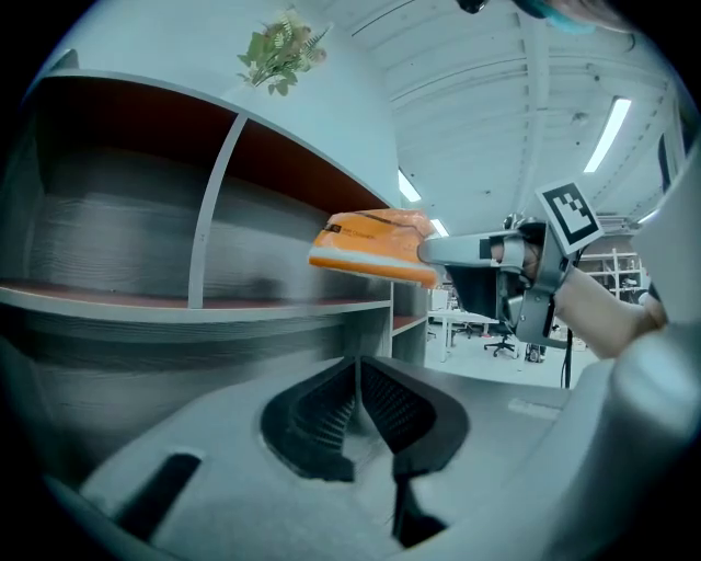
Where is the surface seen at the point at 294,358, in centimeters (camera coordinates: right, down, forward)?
(-11.9, 16.0, 30.1)

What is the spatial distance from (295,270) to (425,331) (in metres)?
0.456

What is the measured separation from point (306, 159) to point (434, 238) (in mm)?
207

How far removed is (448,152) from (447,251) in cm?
253.6

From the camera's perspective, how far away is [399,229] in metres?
0.184

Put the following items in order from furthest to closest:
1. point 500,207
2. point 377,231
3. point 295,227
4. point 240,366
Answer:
point 500,207 > point 295,227 > point 240,366 > point 377,231

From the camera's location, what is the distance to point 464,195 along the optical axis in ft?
8.287

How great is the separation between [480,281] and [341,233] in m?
0.174

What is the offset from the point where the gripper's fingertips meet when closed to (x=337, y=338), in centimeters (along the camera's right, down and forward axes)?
(-4.7, 9.1, 27.9)

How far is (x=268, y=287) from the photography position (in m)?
0.274

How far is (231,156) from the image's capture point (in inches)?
6.78

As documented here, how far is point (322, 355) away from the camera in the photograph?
35.4cm

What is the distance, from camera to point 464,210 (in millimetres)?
3008

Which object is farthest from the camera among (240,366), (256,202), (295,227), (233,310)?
(295,227)

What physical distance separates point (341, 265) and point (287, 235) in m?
0.175

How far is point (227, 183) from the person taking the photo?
212 mm

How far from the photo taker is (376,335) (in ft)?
1.132

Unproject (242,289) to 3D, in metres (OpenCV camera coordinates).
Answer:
(-0.181, 0.018, 0.240)

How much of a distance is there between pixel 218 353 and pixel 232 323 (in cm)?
5.4

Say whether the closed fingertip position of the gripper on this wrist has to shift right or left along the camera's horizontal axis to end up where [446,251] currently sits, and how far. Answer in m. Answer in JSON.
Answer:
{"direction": "right", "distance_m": 0.086}

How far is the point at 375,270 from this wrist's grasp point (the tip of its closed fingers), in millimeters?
96

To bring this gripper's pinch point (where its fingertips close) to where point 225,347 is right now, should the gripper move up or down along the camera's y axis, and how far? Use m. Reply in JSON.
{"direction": "down", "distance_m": 0.054}

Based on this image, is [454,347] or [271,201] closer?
[271,201]

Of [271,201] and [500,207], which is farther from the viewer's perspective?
[500,207]

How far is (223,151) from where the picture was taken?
0.111 metres

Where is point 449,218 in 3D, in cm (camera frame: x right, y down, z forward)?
(223.9, -141.5, 342.6)
